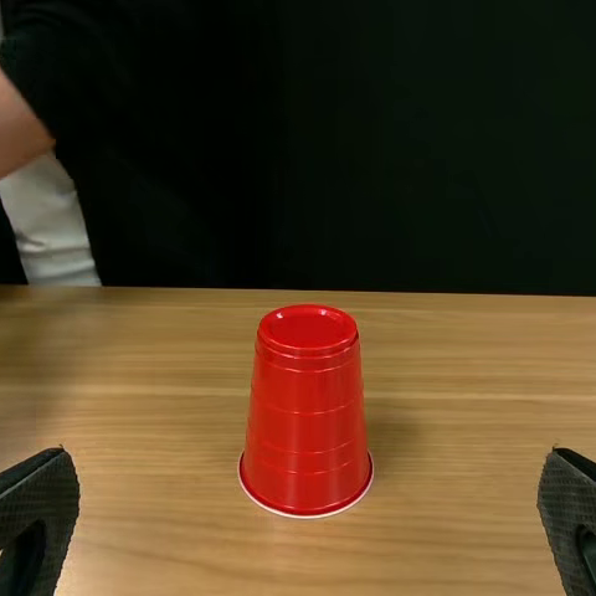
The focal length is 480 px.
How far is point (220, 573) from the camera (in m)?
0.269
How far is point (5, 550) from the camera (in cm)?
8.2
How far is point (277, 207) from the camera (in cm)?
77.5
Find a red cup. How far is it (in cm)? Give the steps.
Position in the image: (307, 462)
Opposite edges: (306, 306), (306, 517)
Span in pixels = 517 − 306 = 211 px
True span ≈ 13.5 cm
Depth = focal length × true span ÷ span in pixels = 480 × 13.5 ÷ 211 = 30.7 cm
